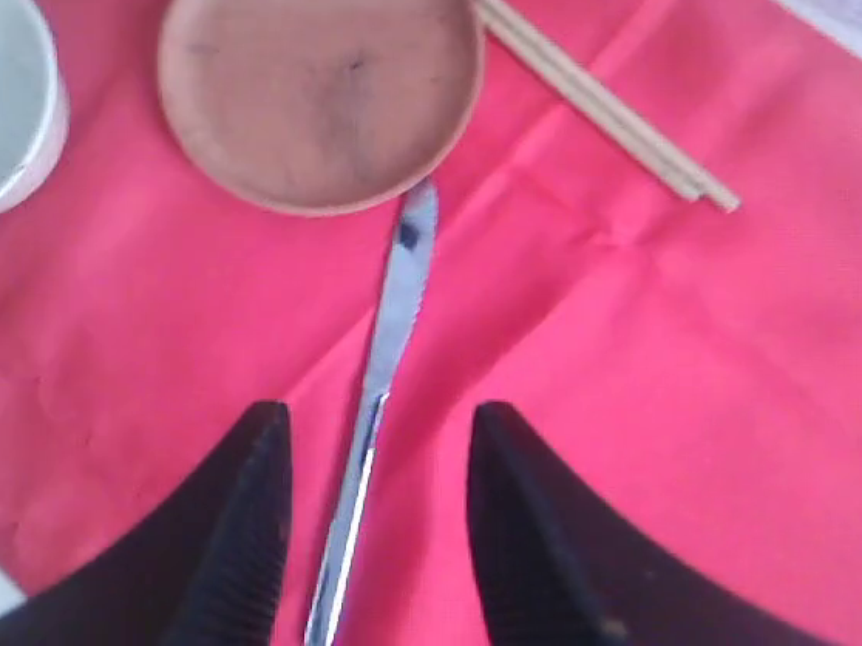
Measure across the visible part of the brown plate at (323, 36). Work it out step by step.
Physical size ≈ 14.8 cm
Edge pixels: (159, 59), (482, 59)
Apparent size = 482 − 159 = 323 px
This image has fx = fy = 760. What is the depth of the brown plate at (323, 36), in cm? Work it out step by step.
Depth = focal length × physical size / apparent size = 760 × 14.8 / 323 = 34.8 cm
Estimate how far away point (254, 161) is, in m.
0.34
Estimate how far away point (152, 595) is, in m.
0.07
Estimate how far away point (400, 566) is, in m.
0.30
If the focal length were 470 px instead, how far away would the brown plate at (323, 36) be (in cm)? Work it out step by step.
Depth = focal length × physical size / apparent size = 470 × 14.8 / 323 = 21.5 cm
